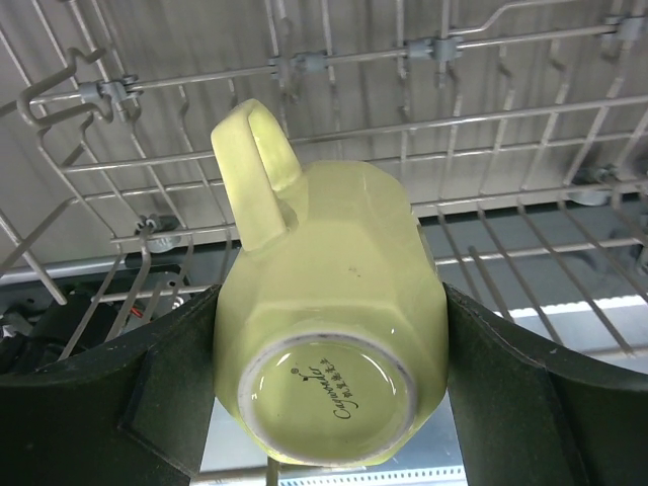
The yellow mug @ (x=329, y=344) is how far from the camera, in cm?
Around 10.2 cm.

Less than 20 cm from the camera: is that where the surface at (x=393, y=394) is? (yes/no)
Yes.

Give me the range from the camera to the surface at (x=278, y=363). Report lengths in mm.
Around 105 mm.

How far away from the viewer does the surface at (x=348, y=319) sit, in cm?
Around 10.3 cm.

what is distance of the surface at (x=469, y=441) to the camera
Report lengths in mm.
Around 117 mm.

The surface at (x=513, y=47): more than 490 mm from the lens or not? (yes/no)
No.

